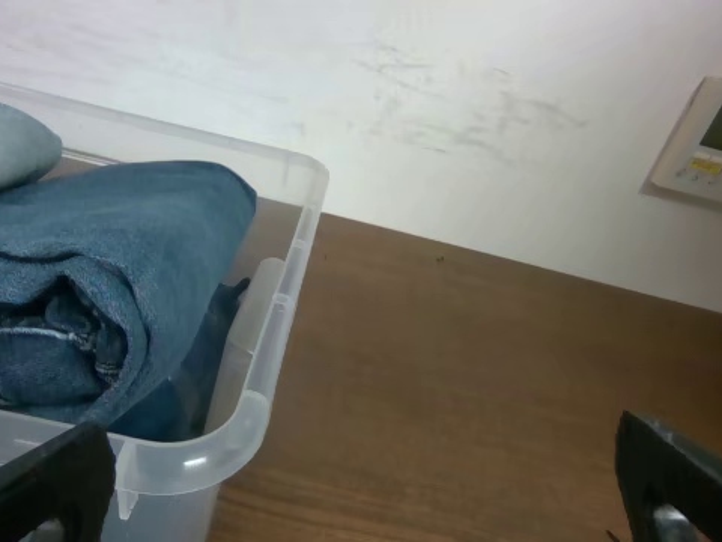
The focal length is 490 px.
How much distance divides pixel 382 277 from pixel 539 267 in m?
0.254

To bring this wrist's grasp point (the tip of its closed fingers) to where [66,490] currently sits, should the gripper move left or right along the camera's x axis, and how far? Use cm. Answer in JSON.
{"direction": "left", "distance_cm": 4.2}

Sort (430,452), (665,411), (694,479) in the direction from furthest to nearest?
(665,411)
(430,452)
(694,479)

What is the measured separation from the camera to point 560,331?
0.516m

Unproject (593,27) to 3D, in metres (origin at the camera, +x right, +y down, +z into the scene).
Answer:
(0.247, -0.259, 0.524)

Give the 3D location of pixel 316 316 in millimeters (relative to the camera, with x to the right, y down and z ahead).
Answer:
(-39, 40, 430)

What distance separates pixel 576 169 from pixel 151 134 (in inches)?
18.90

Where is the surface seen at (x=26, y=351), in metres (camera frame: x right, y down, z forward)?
(-0.115, 0.028, 0.163)

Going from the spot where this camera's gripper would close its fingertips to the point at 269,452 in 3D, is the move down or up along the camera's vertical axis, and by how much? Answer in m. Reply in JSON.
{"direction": "down", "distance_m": 0.076}

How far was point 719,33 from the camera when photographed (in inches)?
20.43

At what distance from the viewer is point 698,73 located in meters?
0.537

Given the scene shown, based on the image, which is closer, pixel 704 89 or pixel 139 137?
pixel 139 137

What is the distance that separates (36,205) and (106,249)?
0.326 ft

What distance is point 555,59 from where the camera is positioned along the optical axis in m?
0.541

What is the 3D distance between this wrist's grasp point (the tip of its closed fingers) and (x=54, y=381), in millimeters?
124

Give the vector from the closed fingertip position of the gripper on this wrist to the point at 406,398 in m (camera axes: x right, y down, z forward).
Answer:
(0.038, 0.061, 0.275)

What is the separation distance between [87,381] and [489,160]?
52.9 centimetres

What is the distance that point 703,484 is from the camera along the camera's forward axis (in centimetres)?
6.9

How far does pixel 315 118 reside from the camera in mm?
586

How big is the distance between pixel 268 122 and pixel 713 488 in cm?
58.6

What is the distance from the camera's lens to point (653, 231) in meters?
0.629

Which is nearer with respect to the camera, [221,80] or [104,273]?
[104,273]

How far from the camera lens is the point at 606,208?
2.026ft

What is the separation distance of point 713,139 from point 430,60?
0.331 metres

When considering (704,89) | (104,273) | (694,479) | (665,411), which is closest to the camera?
(694,479)

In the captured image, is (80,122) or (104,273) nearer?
(104,273)

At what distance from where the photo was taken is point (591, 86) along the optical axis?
0.551 metres
